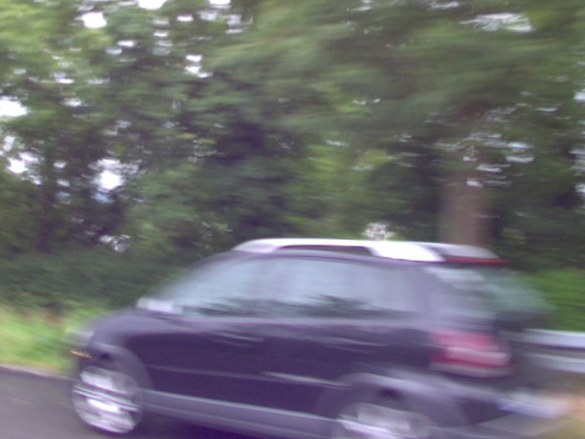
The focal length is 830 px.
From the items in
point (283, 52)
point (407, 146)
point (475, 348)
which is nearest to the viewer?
point (475, 348)

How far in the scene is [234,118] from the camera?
1390 cm

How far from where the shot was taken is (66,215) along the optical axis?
61.9ft

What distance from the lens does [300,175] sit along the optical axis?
553 inches

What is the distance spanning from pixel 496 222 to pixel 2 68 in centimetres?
732

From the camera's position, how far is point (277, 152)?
14409 millimetres

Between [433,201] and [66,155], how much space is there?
8.72 m

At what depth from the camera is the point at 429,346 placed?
4959mm

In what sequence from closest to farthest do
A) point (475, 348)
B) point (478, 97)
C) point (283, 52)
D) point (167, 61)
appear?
point (475, 348), point (478, 97), point (283, 52), point (167, 61)

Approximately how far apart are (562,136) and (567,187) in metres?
2.03

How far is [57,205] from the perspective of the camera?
1857 cm

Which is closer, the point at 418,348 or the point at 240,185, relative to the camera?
the point at 418,348

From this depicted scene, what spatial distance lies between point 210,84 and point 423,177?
3.63m

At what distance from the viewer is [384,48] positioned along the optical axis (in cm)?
792

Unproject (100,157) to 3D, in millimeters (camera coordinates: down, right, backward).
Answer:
(-1188, -3744, -15767)

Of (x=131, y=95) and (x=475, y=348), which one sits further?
(x=131, y=95)

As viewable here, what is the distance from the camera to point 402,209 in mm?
12147

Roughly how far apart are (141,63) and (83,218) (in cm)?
508

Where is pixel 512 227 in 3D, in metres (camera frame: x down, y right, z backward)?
(0.12, 3.01, -12.17)

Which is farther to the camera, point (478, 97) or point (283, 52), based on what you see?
point (283, 52)

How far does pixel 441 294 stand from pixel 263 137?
34.5ft

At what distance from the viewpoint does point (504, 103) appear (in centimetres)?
755

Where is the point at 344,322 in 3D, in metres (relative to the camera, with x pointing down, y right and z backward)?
(0.63, 0.31, -5.30)
